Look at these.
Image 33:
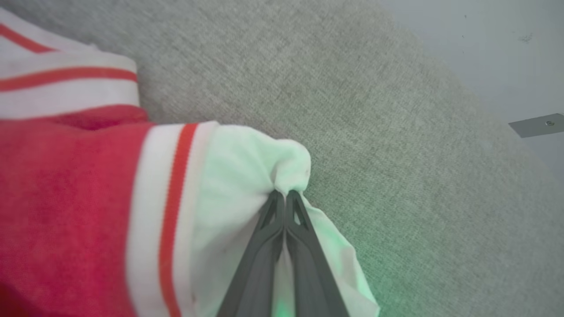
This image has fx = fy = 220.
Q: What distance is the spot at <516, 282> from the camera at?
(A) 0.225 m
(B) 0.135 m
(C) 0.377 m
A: B
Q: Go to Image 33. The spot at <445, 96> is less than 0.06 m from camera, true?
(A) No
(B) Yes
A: A
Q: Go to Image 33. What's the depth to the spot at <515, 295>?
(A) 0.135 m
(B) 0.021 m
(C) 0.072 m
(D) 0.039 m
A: A
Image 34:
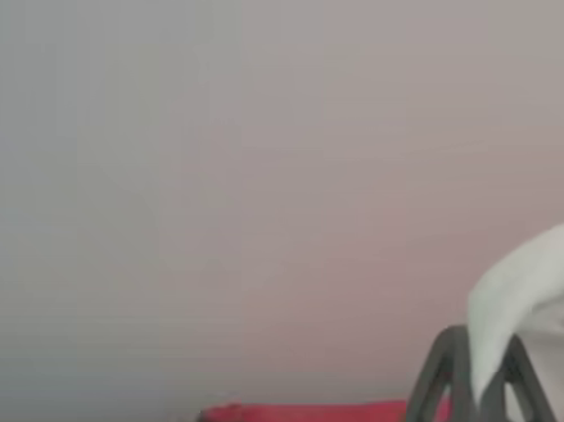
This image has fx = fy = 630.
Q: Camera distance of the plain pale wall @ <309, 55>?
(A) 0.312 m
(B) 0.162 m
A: A
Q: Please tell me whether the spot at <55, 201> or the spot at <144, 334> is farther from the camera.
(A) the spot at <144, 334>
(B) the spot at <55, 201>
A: A
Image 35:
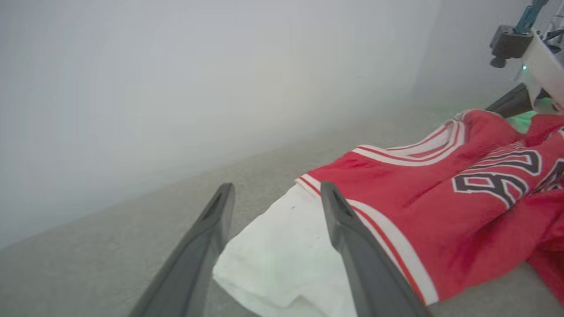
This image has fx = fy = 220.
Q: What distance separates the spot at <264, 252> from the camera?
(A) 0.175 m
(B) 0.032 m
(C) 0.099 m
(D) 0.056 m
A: A
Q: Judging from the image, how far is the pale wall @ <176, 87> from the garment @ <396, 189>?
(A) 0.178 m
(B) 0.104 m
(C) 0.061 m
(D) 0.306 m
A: D
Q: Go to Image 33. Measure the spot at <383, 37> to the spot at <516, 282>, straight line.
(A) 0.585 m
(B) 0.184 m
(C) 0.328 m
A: B
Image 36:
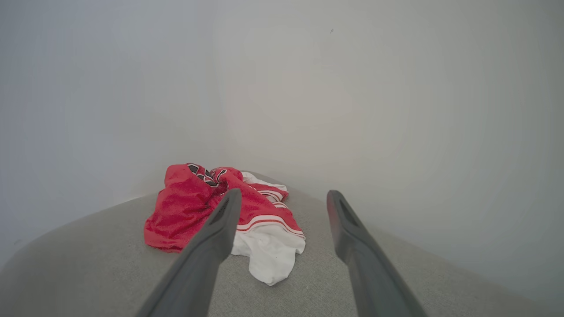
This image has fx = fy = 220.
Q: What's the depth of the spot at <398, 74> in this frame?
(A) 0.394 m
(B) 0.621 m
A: A
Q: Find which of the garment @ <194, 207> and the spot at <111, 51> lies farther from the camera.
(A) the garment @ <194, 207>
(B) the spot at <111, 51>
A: B
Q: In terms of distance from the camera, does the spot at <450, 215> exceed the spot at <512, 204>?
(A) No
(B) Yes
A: B
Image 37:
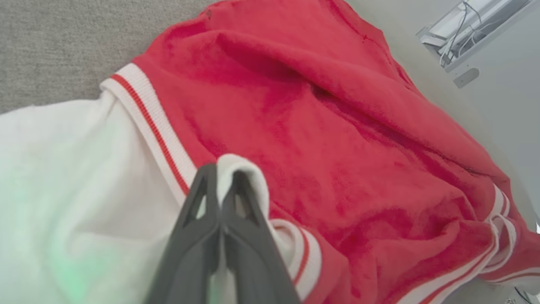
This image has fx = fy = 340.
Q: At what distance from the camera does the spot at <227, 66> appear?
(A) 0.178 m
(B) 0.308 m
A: A
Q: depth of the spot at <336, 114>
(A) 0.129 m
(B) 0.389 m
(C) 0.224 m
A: C
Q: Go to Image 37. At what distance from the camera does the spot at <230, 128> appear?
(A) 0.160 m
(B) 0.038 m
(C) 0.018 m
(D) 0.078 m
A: A
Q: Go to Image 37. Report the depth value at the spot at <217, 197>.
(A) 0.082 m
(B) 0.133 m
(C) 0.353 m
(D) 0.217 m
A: A
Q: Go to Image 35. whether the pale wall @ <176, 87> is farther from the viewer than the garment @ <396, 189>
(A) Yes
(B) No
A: A
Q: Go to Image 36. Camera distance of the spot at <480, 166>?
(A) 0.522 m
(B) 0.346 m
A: B
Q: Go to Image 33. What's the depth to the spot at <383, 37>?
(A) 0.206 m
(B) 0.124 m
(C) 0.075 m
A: B
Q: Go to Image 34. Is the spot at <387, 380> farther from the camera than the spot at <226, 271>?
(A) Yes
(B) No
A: A
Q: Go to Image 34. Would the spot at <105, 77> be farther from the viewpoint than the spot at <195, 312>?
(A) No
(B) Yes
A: A
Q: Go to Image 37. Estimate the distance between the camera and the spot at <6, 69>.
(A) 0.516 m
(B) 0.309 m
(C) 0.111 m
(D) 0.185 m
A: C
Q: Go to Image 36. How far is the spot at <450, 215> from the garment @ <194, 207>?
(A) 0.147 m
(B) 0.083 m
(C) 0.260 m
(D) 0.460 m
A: D
